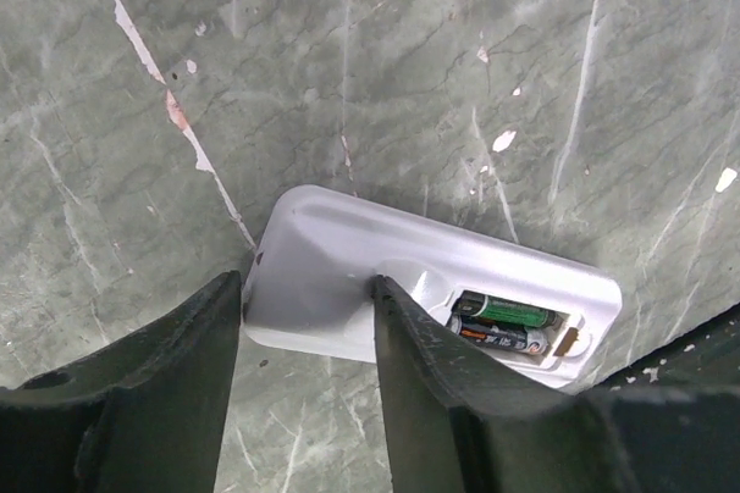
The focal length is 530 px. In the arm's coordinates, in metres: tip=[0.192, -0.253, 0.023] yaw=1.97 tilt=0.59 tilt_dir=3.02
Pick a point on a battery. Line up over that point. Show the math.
Battery: pixel (475, 304)
Going straight down, the gripper lands at: (306, 284)
Error right in the picture ≈ 0.052 m
Error up in the picture ≈ -0.011 m
Picture right, in the arm's axes = (cos(yaw), sin(yaw)) = (cos(1.97), sin(1.97)) = (-0.389, 0.921)
Picture up, in the arm's axes = (-sin(yaw), cos(yaw)) = (-0.921, -0.389)
Move = error right · picture right + error up · picture up = 0.052 · (-0.389, 0.921) + (-0.011) · (-0.921, -0.389) = (-0.010, 0.052) m
Goal = tip + move = (0.192, -0.253) + (-0.010, 0.052) = (0.182, -0.201) m
Length of the move = √((-0.010)² + 0.052²) = 0.053 m
Already lined up (within 0.02 m)? 0.053 ≥ 0.02, so no
